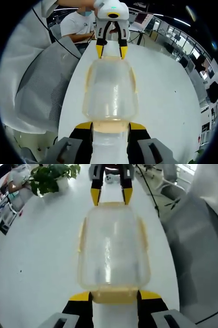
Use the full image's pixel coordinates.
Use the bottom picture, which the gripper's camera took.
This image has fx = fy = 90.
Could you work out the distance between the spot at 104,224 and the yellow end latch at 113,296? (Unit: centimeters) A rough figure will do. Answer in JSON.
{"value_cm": 18}
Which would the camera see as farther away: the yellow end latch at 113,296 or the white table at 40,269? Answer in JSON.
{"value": "white table"}
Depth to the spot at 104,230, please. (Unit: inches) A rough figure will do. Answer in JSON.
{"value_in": 9}
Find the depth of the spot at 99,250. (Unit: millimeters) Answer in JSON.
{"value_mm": 212}
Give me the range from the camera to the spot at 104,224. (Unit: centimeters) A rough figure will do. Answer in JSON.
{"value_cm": 24}
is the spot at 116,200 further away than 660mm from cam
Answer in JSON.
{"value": false}
